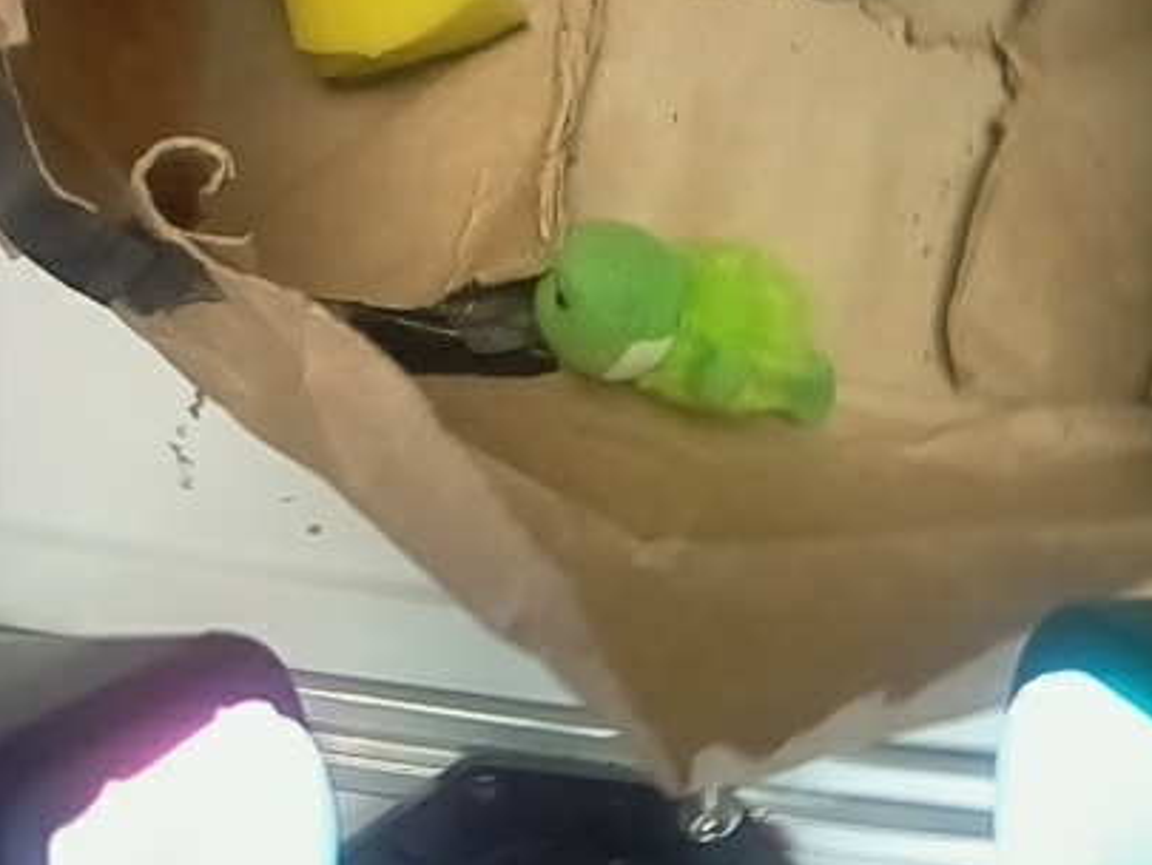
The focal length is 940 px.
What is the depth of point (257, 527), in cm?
22.3
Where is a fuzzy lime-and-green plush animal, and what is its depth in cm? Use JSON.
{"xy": [698, 322], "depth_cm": 20.5}
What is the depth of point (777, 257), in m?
0.234
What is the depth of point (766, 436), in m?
0.222
